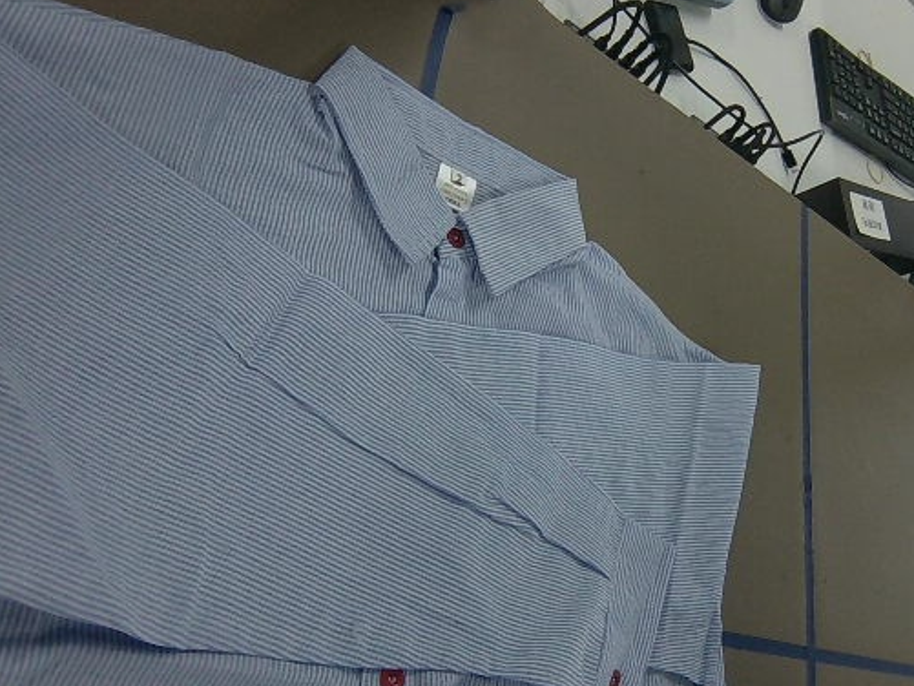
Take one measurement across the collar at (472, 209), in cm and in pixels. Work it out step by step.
Physical size ≈ 15.3 cm
Edges: (338, 128), (556, 260)
Size in pixels = √((556 − 338)² + (260 − 128)²) = 255 px
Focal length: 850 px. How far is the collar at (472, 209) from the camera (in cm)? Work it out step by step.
Depth = focal length × physical size / size in pixels = 850 × 15.3 / 255 = 51.0 cm
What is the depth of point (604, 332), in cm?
56.5
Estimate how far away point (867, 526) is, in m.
0.74
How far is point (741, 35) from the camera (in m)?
1.00
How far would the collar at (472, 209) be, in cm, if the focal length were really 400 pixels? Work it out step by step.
Depth = focal length × physical size / size in pixels = 400 × 15.3 / 255 = 24.0 cm
